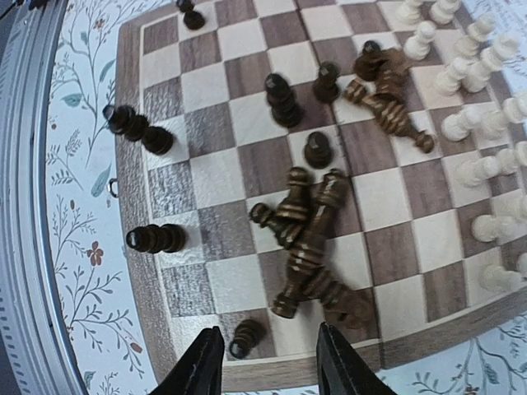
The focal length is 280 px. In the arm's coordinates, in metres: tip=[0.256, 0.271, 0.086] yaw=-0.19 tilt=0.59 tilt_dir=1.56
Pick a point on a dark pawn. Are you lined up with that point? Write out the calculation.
Dark pawn: at (249, 332)
Spot straight below the gripper: (277, 312)
Error right in the picture ≈ -0.016 m
Error up in the picture ≈ -0.013 m
Picture right, in the arm's axes = (cos(yaw), sin(yaw)) = (cos(-0.19), sin(-0.19)) = (0.982, -0.189)
Picture up, in the arm's axes = (-sin(yaw), cos(yaw)) = (0.189, 0.982)
Move = error right * picture right + error up * picture up = -0.016 * (0.982, -0.189) + (-0.013) * (0.189, 0.982) = (-0.018, -0.010) m
New position = tip + move = (0.256, 0.271) + (-0.018, -0.010) = (0.238, 0.261) m
Distance to move = sqrt((-0.018)^2 + (-0.010)^2) = 0.021 m
Lined up (within 0.02 m)? 0.021 >= 0.02, so no
